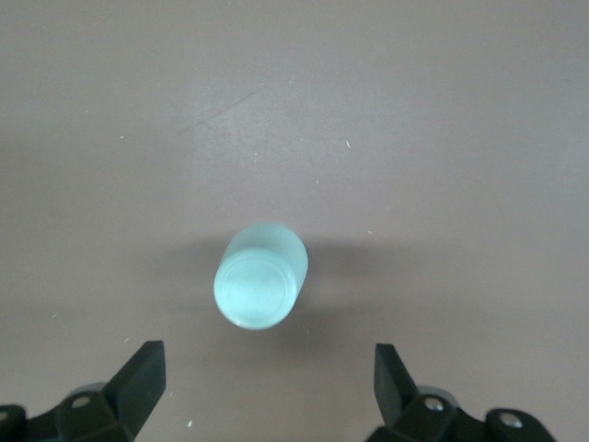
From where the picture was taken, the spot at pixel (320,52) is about 0.301m away.
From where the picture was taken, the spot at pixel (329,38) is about 0.299m away.
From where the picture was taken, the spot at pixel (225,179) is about 0.312m away.
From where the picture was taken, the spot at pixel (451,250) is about 0.318m away.
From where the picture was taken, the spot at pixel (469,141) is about 0.308m away.
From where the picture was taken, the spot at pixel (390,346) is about 0.139m away.
